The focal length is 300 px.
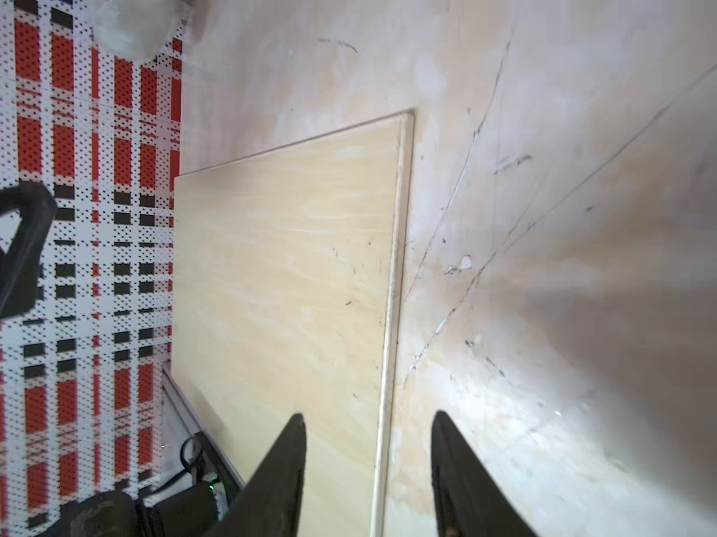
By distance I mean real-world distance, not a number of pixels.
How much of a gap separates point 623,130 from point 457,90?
2.79 inches

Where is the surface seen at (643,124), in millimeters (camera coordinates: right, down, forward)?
(95, -45, 98)

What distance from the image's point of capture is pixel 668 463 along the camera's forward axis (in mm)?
95

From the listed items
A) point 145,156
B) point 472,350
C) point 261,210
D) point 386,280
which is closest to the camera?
point 472,350

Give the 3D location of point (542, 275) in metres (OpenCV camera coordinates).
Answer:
(0.074, 0.003, 0.120)

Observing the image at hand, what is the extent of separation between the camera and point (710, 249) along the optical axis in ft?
0.29

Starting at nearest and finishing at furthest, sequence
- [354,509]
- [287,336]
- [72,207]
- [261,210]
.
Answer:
[354,509] → [287,336] → [261,210] → [72,207]

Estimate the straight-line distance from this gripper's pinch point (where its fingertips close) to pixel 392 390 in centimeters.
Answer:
8.2

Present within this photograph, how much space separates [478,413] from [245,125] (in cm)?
30.9

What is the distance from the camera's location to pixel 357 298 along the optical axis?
0.19 meters

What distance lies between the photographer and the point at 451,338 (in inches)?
5.84

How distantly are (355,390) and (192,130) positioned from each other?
1.373ft

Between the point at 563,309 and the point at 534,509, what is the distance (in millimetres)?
77

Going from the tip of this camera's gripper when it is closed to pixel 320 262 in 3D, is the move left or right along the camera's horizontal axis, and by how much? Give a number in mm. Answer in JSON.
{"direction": "left", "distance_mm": 29}

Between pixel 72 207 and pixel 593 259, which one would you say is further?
pixel 72 207

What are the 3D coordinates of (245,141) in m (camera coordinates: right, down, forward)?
(-0.115, -0.121, 0.306)

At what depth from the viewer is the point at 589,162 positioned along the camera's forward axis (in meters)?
0.11

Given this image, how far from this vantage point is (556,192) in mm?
116

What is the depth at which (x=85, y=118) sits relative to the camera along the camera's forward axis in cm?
45.6

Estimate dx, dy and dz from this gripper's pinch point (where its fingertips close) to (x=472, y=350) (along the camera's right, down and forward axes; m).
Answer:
(0.051, -0.014, 0.045)

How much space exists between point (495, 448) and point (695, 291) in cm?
9.1

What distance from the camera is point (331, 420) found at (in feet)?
0.68

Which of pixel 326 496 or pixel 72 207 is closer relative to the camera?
pixel 326 496

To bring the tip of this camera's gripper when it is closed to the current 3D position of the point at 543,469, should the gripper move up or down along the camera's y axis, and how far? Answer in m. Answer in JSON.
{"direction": "down", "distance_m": 0.026}

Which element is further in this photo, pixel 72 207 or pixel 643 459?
pixel 72 207

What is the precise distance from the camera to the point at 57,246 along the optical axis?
454 mm

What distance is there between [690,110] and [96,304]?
2.210 feet
